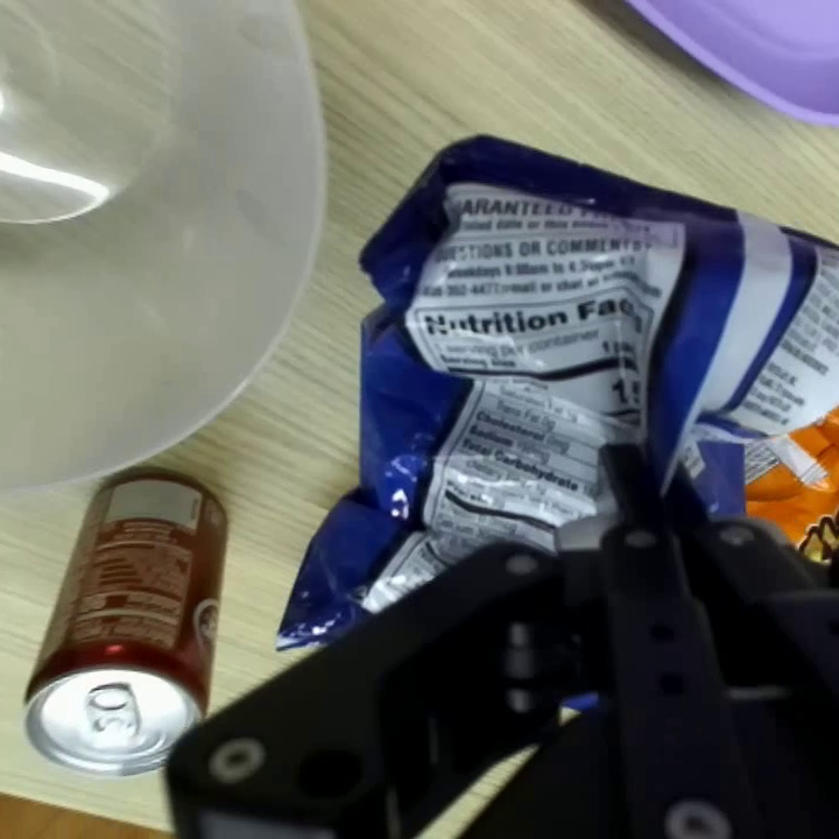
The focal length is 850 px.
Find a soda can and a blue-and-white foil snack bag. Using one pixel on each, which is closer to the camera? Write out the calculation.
Soda can: pixel (118, 685), depth ≈ 26.9 cm
Blue-and-white foil snack bag: pixel (610, 312), depth ≈ 14.8 cm
Comparison: 14.8 < 26.9
Closer: blue-and-white foil snack bag
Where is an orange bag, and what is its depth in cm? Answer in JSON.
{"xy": [832, 476], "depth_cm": 34.8}
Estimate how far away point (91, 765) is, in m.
0.284
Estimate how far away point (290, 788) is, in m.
0.082
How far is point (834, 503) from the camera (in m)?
0.347
